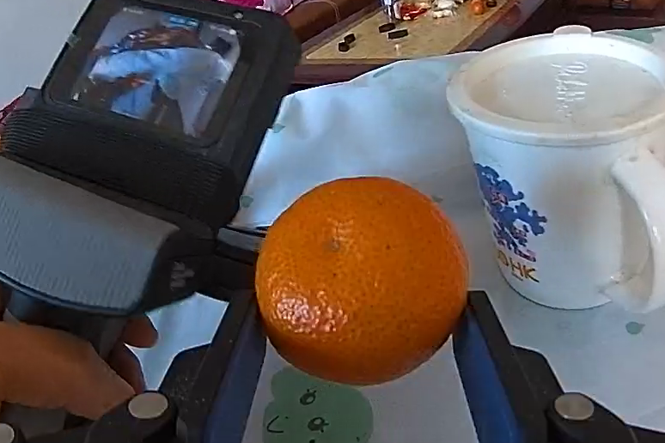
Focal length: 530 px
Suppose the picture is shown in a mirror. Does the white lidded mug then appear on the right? no
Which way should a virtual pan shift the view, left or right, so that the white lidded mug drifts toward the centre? right
